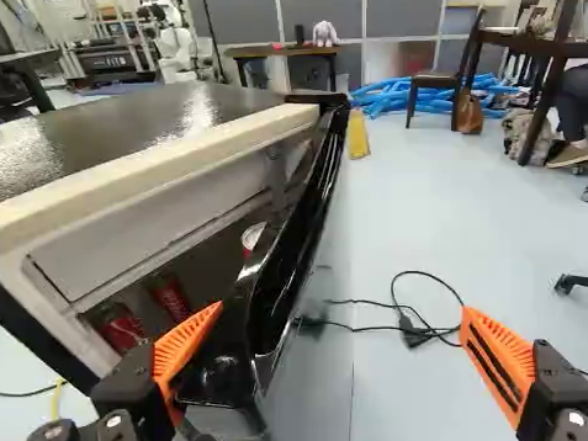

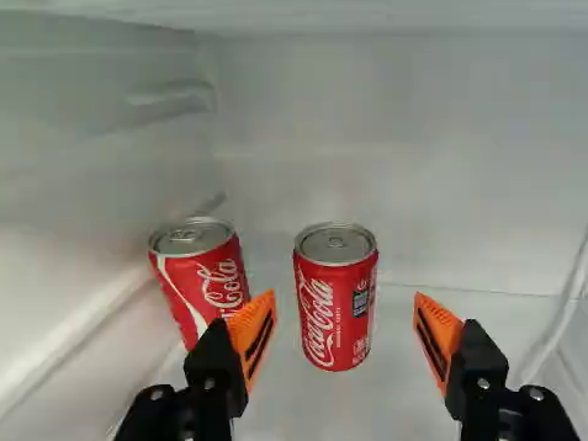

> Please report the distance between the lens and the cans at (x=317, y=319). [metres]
0.20
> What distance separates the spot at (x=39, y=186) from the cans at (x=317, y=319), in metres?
0.17
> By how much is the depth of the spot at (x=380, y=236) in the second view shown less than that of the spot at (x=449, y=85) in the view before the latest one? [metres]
2.32
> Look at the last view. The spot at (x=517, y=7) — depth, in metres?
0.13
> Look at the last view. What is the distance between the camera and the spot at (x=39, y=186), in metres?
0.17
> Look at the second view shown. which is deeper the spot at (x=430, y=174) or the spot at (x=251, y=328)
spot at (x=430, y=174)
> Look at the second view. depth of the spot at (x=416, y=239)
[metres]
0.29
